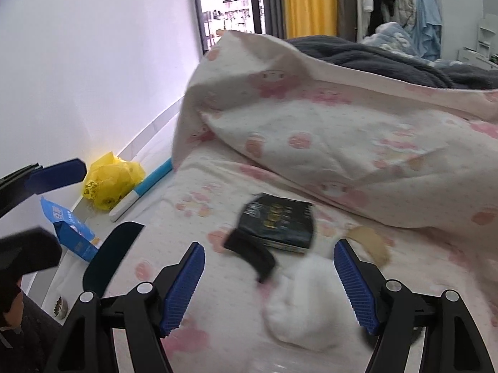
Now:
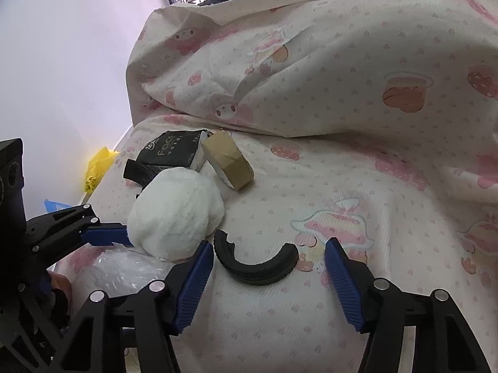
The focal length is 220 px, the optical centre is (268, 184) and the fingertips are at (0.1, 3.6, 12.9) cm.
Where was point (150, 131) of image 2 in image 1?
[223, 180]
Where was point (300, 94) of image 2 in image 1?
[421, 202]
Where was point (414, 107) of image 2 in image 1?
[485, 223]
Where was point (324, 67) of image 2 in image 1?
[448, 189]
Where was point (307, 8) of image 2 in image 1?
[436, 119]
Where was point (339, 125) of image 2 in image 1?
[433, 226]
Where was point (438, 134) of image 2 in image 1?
[488, 238]
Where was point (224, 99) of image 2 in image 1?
[341, 179]
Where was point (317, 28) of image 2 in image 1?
[449, 151]
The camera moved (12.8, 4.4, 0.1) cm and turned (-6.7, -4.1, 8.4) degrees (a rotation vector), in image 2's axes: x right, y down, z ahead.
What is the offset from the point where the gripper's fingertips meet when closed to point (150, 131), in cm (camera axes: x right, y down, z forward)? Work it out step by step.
In image 1: (223, 180)
Lens distortion: too large to triangulate
Depth by eye ≈ 27.3 cm
Right of the camera ≈ -16.7 cm
Down from the camera ≈ -7.5 cm
From the fingertips = (right, down, depth) - fingertips = (-16.7, -7.5, 27.3) - (0.1, 3.6, 12.9) = (-16.8, -11.1, 14.4) cm
Would the fingertips close on that exact spot? no
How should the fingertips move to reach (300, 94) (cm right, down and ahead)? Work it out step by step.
In image 1: (421, 202)
Lens distortion: too large to triangulate
Depth by eye ≈ 15.6 cm
Right of the camera ≈ 2.4 cm
Down from the camera ≈ -6.8 cm
From the fingertips = (right, down, depth) - fingertips = (2.4, -6.8, 15.6) - (0.1, 3.6, 12.9) = (2.3, -10.4, 2.7) cm
Would the fingertips close on that exact spot? no
